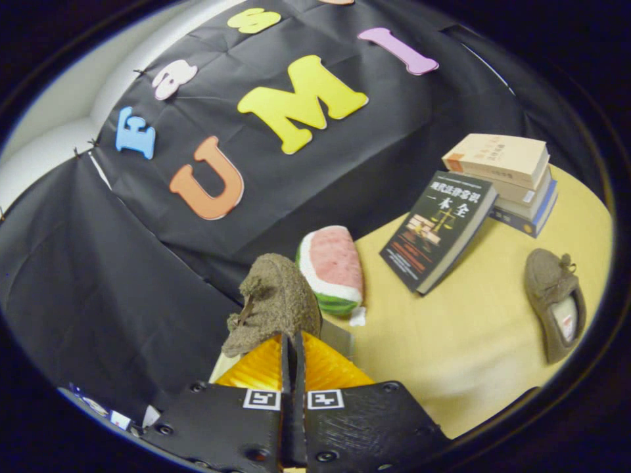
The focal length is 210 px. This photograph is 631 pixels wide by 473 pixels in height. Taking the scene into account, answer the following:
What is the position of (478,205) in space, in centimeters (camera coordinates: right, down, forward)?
(31.0, -6.7, 30.5)

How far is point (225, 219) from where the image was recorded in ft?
2.684

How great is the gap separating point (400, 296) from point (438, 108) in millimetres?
710

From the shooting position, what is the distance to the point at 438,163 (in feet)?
2.024

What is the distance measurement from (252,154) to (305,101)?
0.944ft

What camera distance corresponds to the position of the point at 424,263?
14.86 inches

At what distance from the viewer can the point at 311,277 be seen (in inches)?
17.84

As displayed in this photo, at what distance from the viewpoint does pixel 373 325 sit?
0.388 m

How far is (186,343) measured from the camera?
0.756 metres

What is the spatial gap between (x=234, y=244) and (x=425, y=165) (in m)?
0.840

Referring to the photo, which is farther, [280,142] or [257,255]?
[257,255]

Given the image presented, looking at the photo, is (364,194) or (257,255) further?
(257,255)

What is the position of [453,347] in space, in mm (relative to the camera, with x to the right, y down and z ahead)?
(230, 203, 238)

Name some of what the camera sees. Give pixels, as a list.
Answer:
- tan worktop (466, 341)

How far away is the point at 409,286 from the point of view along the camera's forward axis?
38.3 cm

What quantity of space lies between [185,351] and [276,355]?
1.034 m

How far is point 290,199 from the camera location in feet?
2.444

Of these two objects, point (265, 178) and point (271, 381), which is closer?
point (271, 381)
